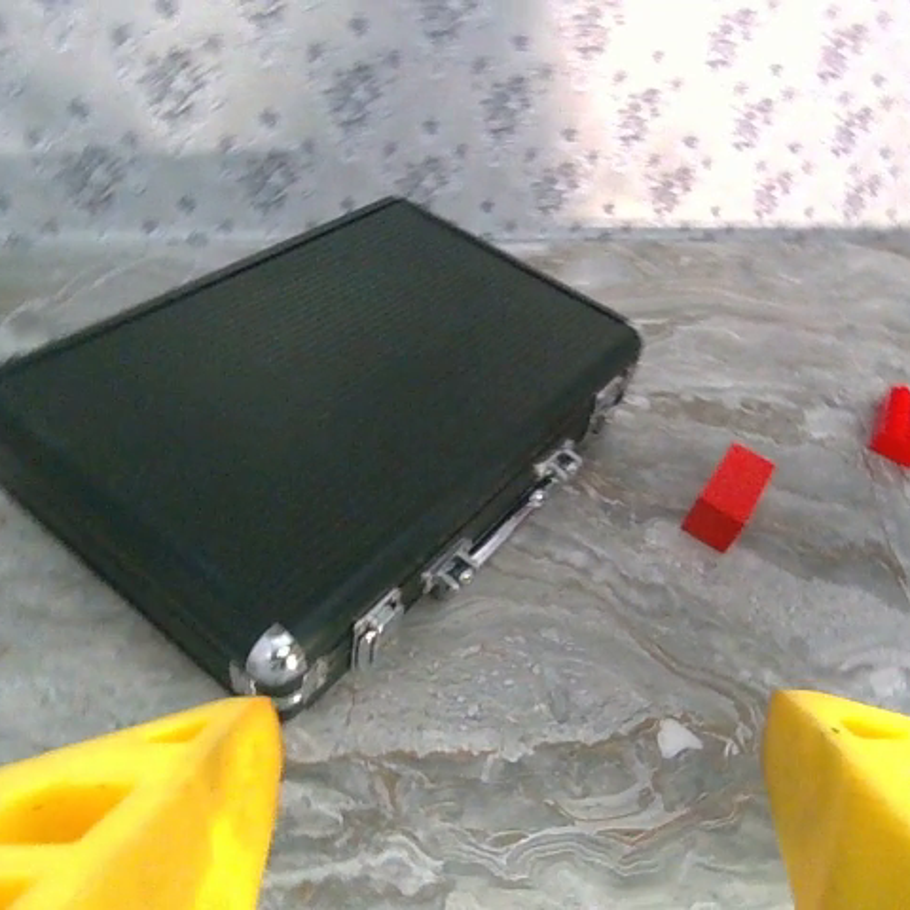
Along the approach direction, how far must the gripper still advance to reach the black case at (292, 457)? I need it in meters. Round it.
about 0.23 m
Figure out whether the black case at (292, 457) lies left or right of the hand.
left
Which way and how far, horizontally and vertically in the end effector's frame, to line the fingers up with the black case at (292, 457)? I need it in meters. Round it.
left 0.10 m; down 0.07 m
